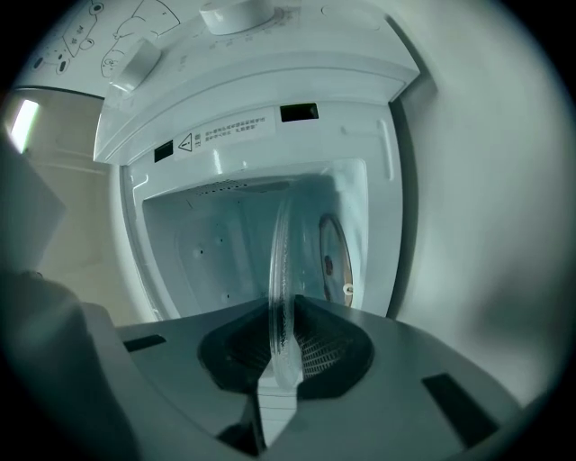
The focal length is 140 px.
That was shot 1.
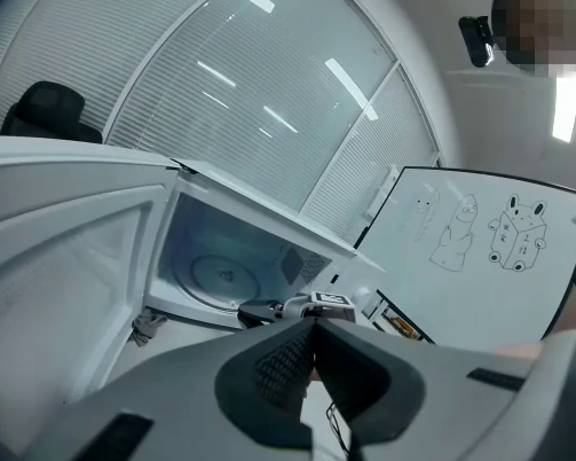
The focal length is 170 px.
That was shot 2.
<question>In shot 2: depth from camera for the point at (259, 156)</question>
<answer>87.0 centimeters</answer>
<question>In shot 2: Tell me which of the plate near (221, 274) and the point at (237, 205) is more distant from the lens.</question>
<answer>the plate near (221, 274)</answer>
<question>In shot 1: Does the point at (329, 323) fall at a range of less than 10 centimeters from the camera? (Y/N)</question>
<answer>Y</answer>
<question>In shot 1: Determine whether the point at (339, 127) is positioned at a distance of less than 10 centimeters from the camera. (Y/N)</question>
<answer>Y</answer>
